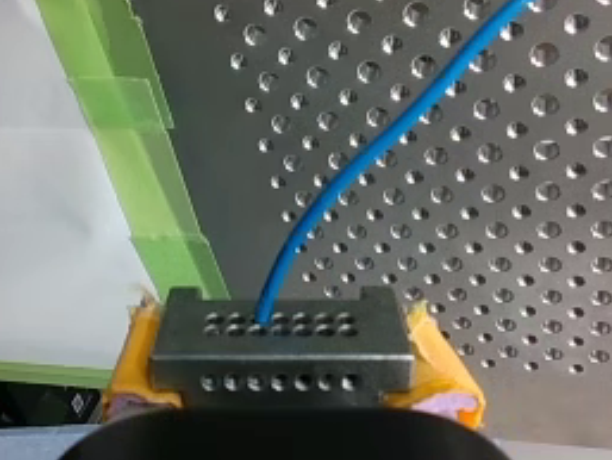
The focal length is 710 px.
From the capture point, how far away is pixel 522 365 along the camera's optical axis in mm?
366

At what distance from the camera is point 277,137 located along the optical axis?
0.304 meters

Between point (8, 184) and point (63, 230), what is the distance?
0.037m

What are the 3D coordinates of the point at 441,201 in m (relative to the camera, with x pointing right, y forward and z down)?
(0.057, 0.307, -0.012)

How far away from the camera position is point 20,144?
35.0 centimetres

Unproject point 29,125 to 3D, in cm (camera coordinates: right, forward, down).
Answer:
(-13.2, 33.8, -5.0)

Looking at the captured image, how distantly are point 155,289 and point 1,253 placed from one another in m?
0.101

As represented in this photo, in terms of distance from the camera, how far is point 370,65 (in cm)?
27.0

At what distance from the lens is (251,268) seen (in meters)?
0.366

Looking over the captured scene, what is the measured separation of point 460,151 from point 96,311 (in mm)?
250

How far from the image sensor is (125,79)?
0.302m

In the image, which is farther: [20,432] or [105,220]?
[20,432]

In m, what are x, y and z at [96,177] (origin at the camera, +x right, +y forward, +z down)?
(-0.103, 0.349, -0.026)

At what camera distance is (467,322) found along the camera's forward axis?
35.8 centimetres

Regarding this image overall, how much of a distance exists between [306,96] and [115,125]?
94 millimetres

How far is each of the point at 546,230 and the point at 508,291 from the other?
4.2 cm

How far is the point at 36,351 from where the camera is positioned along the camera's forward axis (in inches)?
19.04

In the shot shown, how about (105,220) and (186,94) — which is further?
(105,220)

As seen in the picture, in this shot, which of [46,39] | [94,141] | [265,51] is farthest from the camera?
[94,141]

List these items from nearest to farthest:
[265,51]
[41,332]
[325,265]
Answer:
[265,51] → [325,265] → [41,332]

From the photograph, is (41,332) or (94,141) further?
(41,332)

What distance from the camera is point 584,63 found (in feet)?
0.823

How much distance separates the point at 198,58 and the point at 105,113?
0.196ft
